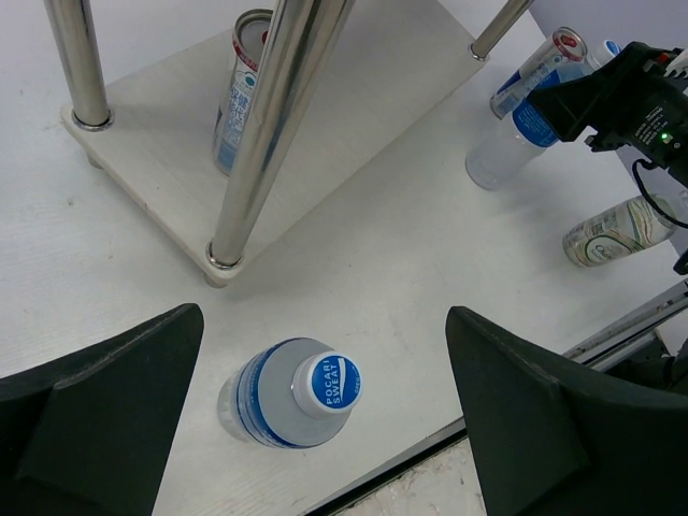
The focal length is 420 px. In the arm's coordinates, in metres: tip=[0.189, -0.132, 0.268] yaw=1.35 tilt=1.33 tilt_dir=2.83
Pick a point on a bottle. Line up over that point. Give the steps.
Bottle: pixel (292, 398)
Going straight down, the gripper lands at: (265, 362)
Error right in the image: about 0.012 m
Error up in the image: about -0.020 m
Image right, in the arm's axes = (cos(yaw), sin(yaw)) = (cos(1.35), sin(1.35)) = (0.219, 0.976)
Image up, in the arm's axes = (-sin(yaw), cos(yaw)) = (-0.976, 0.219)
Move = error right * image right + error up * image up = 0.012 * (0.219, 0.976) + (-0.020) * (-0.976, 0.219) = (0.022, 0.007) m
Target = tip + move = (0.189, -0.132) + (0.022, 0.007) = (0.211, -0.125) m
Length of the move = sqrt(0.022^2 + 0.007^2) = 0.023 m
Lined up to begin with (within 0.02 m)? 0.023 >= 0.02, so no
